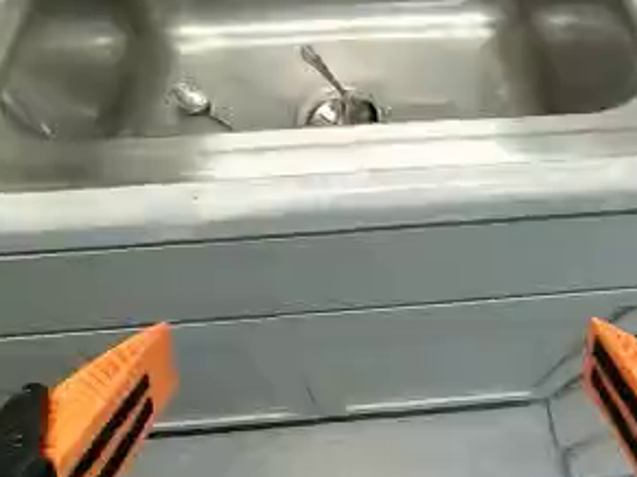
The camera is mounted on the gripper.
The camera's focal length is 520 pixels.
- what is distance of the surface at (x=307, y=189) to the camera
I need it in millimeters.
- 357 millimeters.
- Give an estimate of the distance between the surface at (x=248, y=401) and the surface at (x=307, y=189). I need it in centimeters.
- 59.6 centimeters.
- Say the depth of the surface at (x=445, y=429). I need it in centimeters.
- 105.6 centimeters.
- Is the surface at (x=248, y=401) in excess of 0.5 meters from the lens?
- Yes.
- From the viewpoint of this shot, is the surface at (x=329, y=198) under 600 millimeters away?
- Yes.
